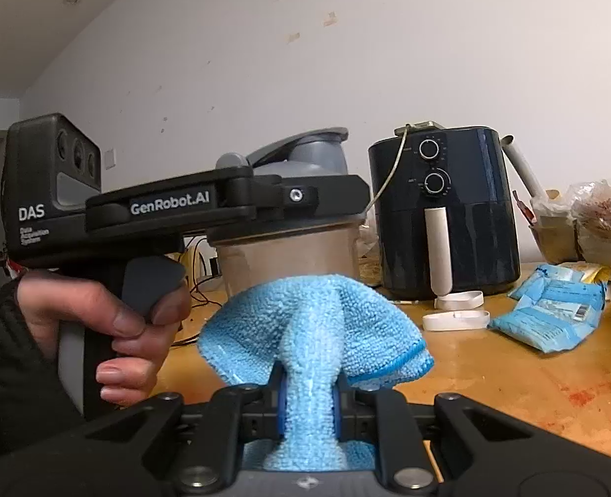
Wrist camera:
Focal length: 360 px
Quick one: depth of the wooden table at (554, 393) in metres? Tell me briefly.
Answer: About 0.24 metres.
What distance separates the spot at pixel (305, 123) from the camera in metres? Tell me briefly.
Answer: Approximately 1.17 metres.
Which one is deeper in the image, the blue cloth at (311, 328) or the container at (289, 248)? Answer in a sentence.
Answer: I'd go with the container.
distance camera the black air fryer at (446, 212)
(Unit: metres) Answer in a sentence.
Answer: The black air fryer at (446, 212) sits about 0.58 metres away.
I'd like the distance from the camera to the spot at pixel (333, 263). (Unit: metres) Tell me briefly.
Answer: 0.19 metres or so.
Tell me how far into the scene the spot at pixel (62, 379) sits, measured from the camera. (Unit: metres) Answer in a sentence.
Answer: Its depth is about 0.18 metres.
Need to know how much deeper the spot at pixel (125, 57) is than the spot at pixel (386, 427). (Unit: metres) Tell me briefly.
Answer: 1.46 metres, approximately.
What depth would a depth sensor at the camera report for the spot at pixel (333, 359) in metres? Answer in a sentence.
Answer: It's 0.11 metres away.
